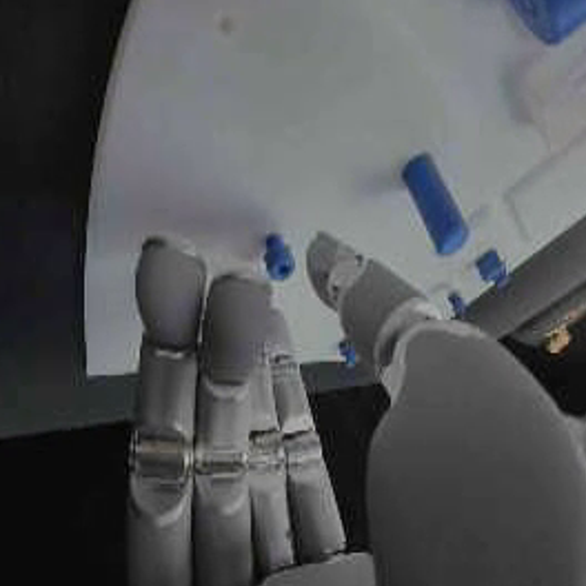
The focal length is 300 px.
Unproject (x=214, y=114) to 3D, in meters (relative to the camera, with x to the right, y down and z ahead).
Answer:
(-0.027, -0.048, 0.095)

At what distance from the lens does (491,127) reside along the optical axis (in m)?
0.133

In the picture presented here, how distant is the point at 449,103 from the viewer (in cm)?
11.9

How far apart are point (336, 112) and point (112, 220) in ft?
0.298

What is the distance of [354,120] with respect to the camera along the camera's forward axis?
116 millimetres

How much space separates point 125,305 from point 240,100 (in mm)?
102

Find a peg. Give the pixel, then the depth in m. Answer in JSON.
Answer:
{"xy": [431, 200], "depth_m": 0.119}

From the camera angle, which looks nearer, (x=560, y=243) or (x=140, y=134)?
(x=140, y=134)

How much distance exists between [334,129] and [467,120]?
2.83 inches

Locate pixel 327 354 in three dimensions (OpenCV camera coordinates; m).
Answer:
(0.035, 0.050, 0.304)

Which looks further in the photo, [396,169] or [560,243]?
[560,243]

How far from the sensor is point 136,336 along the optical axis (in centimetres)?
17.1

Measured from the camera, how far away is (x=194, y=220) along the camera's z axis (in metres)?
0.126

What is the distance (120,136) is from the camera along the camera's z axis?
8.7cm

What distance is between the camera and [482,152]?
0.147 meters

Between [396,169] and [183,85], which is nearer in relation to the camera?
[183,85]

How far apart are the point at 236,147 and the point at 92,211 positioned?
57mm

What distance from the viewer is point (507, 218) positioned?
205 mm
